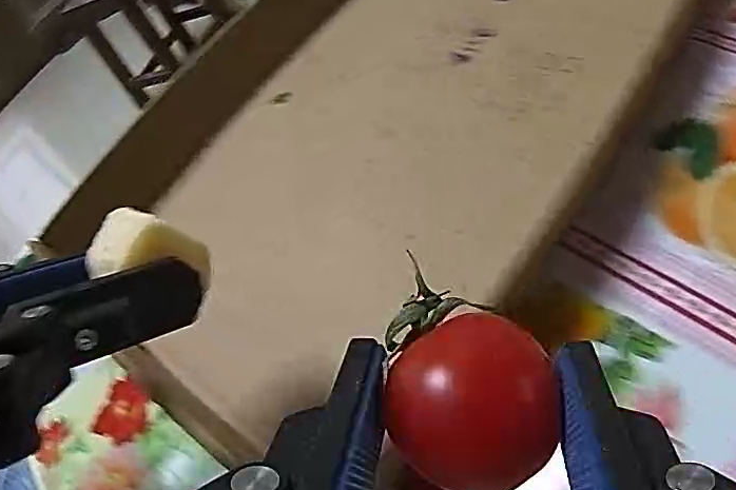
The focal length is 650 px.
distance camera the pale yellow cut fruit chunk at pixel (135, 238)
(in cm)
Around 15.9 cm.
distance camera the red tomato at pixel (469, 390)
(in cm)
Around 10.3 cm.
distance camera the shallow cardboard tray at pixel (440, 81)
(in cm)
Around 29.4 cm.
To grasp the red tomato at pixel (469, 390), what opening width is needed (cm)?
Roughly 3.0 cm.
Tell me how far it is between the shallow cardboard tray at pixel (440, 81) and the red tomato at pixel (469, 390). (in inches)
It's about 8.2 in.
